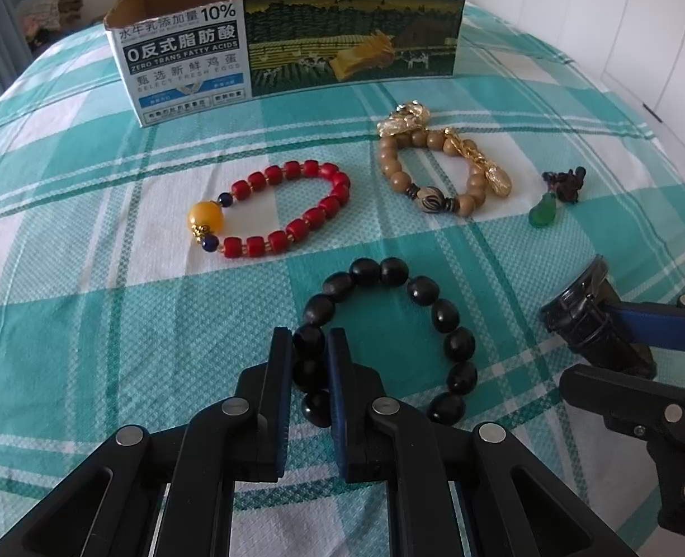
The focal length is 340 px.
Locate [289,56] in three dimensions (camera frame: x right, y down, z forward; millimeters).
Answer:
(-34, -154, 203)

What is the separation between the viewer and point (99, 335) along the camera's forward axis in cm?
12.0

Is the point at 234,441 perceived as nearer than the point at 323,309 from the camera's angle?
Yes

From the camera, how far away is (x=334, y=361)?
0.333 ft

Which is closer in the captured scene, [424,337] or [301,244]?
[424,337]

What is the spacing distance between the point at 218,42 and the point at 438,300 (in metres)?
0.201

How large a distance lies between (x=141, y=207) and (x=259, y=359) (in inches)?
4.24

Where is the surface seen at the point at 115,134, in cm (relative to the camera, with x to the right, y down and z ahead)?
(-16.4, -10.4, 19.6)

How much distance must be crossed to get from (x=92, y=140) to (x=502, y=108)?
0.332 metres

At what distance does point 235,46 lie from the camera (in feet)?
0.597

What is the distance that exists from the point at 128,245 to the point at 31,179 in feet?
0.439

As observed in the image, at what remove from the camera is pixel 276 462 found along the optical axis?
2.71 inches

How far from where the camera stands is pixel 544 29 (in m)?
1.497

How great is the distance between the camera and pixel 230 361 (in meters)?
0.123

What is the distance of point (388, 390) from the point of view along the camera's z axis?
12.2 centimetres

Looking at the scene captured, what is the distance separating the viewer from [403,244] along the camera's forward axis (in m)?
0.159

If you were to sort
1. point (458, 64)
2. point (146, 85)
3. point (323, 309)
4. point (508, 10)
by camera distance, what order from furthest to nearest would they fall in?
point (508, 10) → point (458, 64) → point (146, 85) → point (323, 309)

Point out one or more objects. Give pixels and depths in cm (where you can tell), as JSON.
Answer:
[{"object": "open printed cardboard box", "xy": [286, 50], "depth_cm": 19.9}, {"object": "teal plaid bed cover", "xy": [57, 274], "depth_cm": 13.2}, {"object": "black bead bracelet", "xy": [421, 291]}, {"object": "green pendant", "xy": [543, 214], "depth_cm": 17.2}, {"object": "red bead bracelet", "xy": [340, 179]}]
